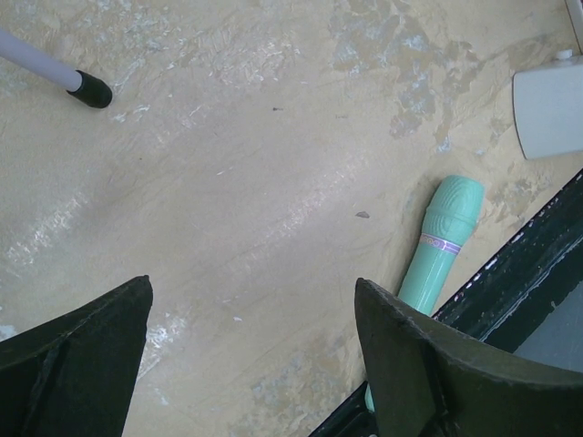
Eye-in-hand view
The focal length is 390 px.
1. Has the spot at (543, 104) got more than 17 cm of space between it and the camera?
a. Yes
b. No
a.
2. What's the distance from my viewpoint to the spot at (341, 411)?
a. 38.2 cm
b. 70.7 cm
c. 130.7 cm
a.
3. What's the depth of the spot at (170, 397) in this frame?
a. 31.7 cm
b. 20.5 cm
c. 13.2 cm
d. 8.5 cm
a.
4. What distance separates the spot at (408, 106) from the camera?
a. 79.8 cm
b. 37.2 cm
c. 17.4 cm
d. 8.1 cm
b.
5. For the spot at (95, 220) and the spot at (389, 232), which is farther from the camera?
a. the spot at (95, 220)
b. the spot at (389, 232)
b.
